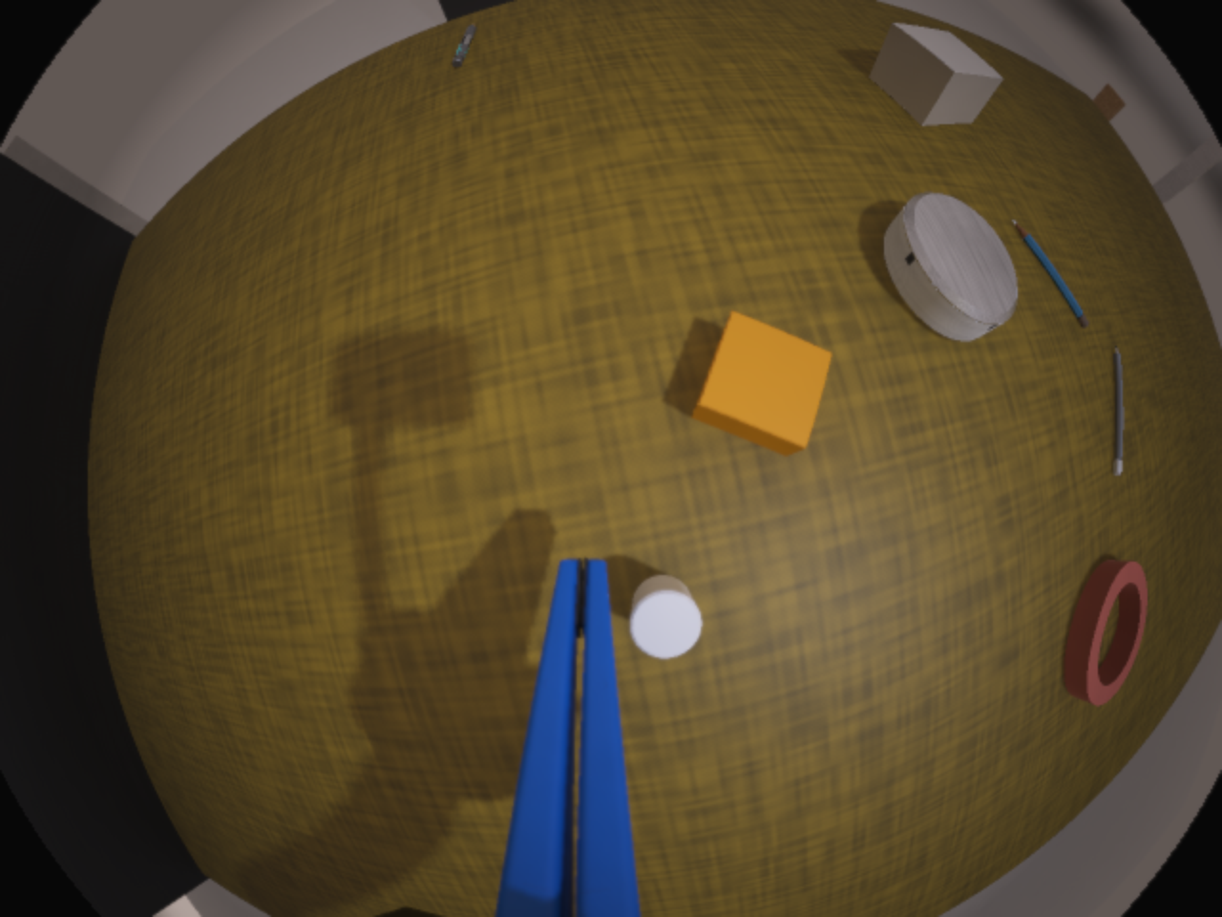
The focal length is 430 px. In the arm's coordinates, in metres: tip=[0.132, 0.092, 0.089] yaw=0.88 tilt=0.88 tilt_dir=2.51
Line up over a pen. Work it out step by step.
Pen: at (464, 46)
Spot straight below the gripper: (600, 550)
Gap right in the image ≈ -0.120 m
Gap up in the image ≈ 0.407 m
Image right, in the arm's axes = (cos(yaw), sin(yaw)) = (cos(0.88), sin(0.88)) = (0.637, 0.771)
Image up, in the arm's axes = (-sin(yaw), cos(yaw)) = (-0.771, 0.637)
Move = gap right × image right + gap up × image up = -0.120 × (0.637, 0.771) + 0.407 × (-0.771, 0.637) = (-0.390, 0.167) m
New position = tip + move = (0.132, 0.092) + (-0.390, 0.167) = (-0.258, 0.259) m
Distance to move = √((-0.390)² + 0.167²) = 0.424 m
Lined up before moving (within 0.02 m)? 0.424 ≥ 0.02, so no
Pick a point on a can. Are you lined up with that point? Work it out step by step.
Can: at (949, 266)
Spot straight below the gripper: (600, 550)
Gap right in the image ≈ 0.180 m
Gap up in the image ≈ 0.131 m
Image right, in the arm's axes = (cos(yaw), sin(yaw)) = (cos(0.88), sin(0.88)) = (0.637, 0.771)
Image up, in the arm's axes = (-sin(yaw), cos(yaw)) = (-0.771, 0.637)
Move = gap right × image right + gap up × image up = 0.180 × (0.637, 0.771) + 0.131 × (-0.771, 0.637) = (0.014, 0.222) m
New position = tip + move = (0.132, 0.092) + (0.014, 0.222) = (0.146, 0.314) m
Distance to move = √(0.014² + 0.222²) = 0.222 m
Lined up (within 0.02 m)? 0.222 ≥ 0.02, so no
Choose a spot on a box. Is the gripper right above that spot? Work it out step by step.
Box: at (917, 94)
Spot straight below the gripper: (600, 550)
Gap right in the image ≈ 0.247 m
Gap up in the image ≈ 0.317 m
Image right, in the arm's axes = (cos(yaw), sin(yaw)) = (cos(0.88), sin(0.88)) = (0.637, 0.771)
Image up, in the arm's axes = (-sin(yaw), cos(yaw)) = (-0.771, 0.637)
Move = gap right × image right + gap up × image up = 0.247 × (0.637, 0.771) + 0.317 × (-0.771, 0.637) = (-0.087, 0.392) m
New position = tip + move = (0.132, 0.092) + (-0.087, 0.392) = (0.045, 0.484) m
Distance to move = √((-0.087)² + 0.392²) = 0.402 m
Lined up (within 0.02 m)? 0.402 ≥ 0.02, so no
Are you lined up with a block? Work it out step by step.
Block: at (764, 384)
Spot straight below the gripper: (600, 550)
Gap right in the image ≈ 0.069 m
Gap up in the image ≈ 0.066 m
Image right, in the arm's axes = (cos(yaw), sin(yaw)) = (cos(0.88), sin(0.88)) = (0.637, 0.771)
Image up, in the arm's axes = (-sin(yaw), cos(yaw)) = (-0.771, 0.637)
Move = gap right × image right + gap up × image up = 0.069 × (0.637, 0.771) + 0.066 × (-0.771, 0.637) = (-0.007, 0.095) m
New position = tip + move = (0.132, 0.092) + (-0.007, 0.095) = (0.125, 0.187) m
Distance to move = √((-0.007)² + 0.095²) = 0.095 m
Lined up (within 0.02 m)? 0.095 ≥ 0.02, so no
